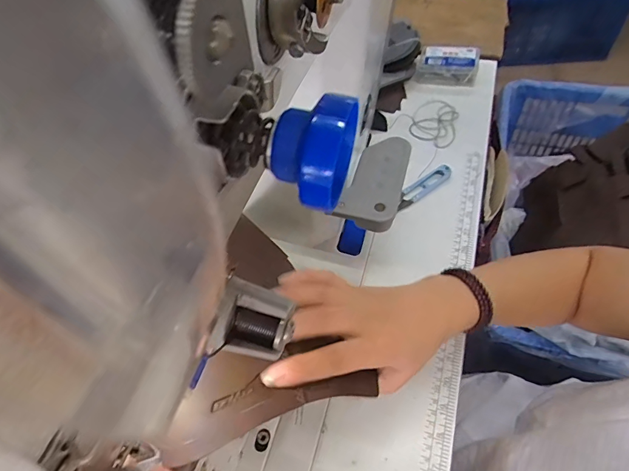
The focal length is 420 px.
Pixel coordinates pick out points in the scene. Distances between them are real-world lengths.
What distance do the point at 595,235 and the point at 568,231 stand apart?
0.113 ft

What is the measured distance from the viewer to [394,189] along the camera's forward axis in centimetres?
43.4

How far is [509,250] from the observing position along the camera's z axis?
2.159ft

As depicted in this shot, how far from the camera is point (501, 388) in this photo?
53.9 cm

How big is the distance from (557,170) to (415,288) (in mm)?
522

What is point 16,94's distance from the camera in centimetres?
17.0

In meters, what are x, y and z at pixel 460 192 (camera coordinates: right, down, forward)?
(0.184, -0.054, 0.532)

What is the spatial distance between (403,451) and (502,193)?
0.420 meters

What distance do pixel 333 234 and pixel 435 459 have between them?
0.250m

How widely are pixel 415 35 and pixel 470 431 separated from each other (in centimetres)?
58.5

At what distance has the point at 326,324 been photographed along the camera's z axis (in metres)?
0.260

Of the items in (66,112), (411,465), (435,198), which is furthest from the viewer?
(435,198)

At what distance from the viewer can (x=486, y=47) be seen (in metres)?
0.705

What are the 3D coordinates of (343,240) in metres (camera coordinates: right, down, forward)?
(0.034, 0.005, 0.504)

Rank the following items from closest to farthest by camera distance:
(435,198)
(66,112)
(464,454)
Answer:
(66,112), (464,454), (435,198)

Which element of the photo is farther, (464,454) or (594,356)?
(594,356)

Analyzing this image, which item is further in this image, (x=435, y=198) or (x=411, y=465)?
(x=435, y=198)

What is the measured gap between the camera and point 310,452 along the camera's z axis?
1.237 feet

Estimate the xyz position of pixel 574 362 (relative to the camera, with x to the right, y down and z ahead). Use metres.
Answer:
(0.354, 0.173, 0.574)

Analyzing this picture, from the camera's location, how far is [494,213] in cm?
58.1

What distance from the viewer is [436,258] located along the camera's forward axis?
1.571ft

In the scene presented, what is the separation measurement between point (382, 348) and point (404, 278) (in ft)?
0.727
